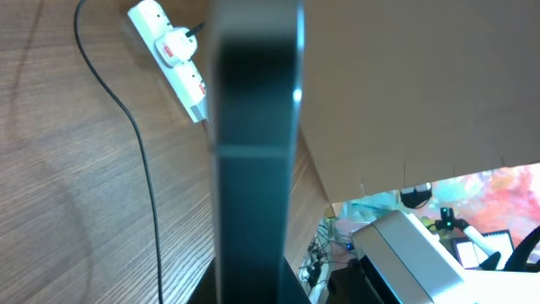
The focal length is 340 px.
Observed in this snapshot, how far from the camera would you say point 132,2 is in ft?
1.70

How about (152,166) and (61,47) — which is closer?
(61,47)

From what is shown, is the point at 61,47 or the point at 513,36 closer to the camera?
the point at 61,47

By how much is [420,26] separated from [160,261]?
69.8 cm

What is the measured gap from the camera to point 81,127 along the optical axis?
391mm

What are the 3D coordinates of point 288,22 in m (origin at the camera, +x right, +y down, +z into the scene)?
(0.002, -0.017, 0.043)

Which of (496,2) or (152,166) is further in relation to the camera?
(496,2)

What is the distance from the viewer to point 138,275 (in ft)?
1.33

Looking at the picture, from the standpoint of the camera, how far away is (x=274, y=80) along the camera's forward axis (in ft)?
0.15

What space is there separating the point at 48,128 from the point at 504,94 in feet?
2.76

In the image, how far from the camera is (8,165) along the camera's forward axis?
31.4 cm

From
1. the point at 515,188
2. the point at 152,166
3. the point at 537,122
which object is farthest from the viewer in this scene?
the point at 515,188

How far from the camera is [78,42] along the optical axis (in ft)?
1.36

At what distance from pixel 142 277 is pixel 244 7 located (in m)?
0.44

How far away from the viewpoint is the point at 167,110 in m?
0.53

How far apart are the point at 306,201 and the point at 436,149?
1.117 feet

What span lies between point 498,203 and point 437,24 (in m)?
1.85

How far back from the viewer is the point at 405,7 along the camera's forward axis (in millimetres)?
739

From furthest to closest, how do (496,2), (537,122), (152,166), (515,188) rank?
(515,188) > (537,122) > (496,2) > (152,166)

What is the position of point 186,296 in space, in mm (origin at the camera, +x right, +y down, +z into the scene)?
(-118, 203, 464)

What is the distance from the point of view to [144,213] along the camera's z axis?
44.0 cm

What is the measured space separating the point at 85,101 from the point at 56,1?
5.18 inches

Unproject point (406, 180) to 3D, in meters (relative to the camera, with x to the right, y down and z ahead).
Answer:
(0.356, 0.074, 0.905)
